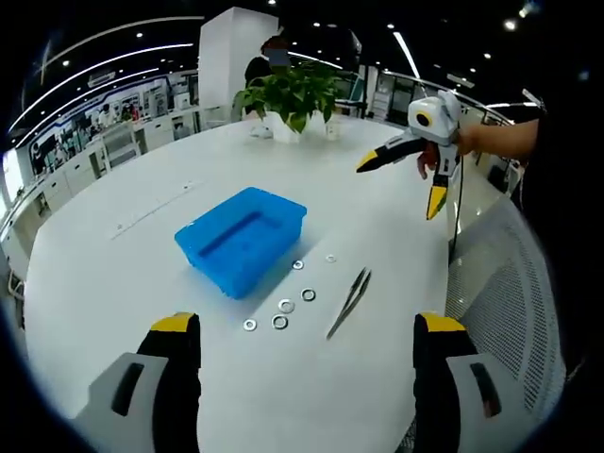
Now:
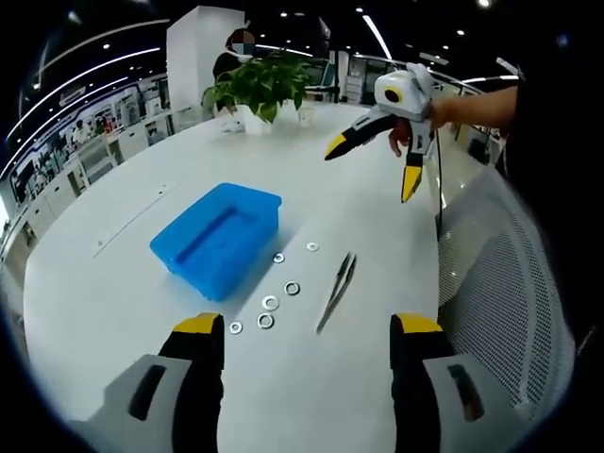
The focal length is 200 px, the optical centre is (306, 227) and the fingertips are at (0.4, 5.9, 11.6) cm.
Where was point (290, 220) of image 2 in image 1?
[312, 230]
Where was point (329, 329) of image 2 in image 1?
[339, 336]
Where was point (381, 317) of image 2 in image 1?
[390, 330]
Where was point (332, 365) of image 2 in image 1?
[338, 370]
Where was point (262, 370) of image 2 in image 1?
[271, 368]
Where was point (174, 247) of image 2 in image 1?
[198, 242]
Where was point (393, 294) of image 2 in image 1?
[404, 311]
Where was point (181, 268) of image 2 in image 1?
[203, 263]
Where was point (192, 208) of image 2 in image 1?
[219, 207]
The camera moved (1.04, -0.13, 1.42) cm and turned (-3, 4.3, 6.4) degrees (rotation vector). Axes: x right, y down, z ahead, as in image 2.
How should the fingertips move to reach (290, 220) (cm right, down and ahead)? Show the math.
In image 1: (312, 230)
Lens distortion: small
Without the rotation = (312, 230) rotated by (3, -4.3, -6.4) degrees = (297, 220)
Shift in x = 297 - 290 = 7 px, too small to triangulate
Estimated depth ≈ 33.1 cm
Right of the camera = (x - centre x) · depth / focal length = (290 - 306) · 33.1 / 200 = -2.6 cm
Down from the camera = (y - centre y) · depth / focal length = (220 - 227) · 33.1 / 200 = -1.2 cm
Offset = (right, down, depth) - fingertips = (-2.6, -1.2, 33.1) - (0.4, 5.9, 11.6) = (-3.0, -7.1, 21.5) cm
If I closed now, would that point be between the fingertips? no
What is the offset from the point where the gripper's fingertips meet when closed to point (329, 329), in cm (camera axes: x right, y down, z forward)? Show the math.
In image 1: (339, 336)
Lens distortion: too large to triangulate
Estimated depth ≈ 19.9 cm
Right of the camera ≈ 2.5 cm
Down from the camera ≈ 11.3 cm
Offset = (right, down, depth) - fingertips = (2.5, 11.3, 19.9) - (0.4, 5.9, 11.6) = (2.1, 5.4, 8.3) cm
If I closed now, would that point be between the fingertips? no
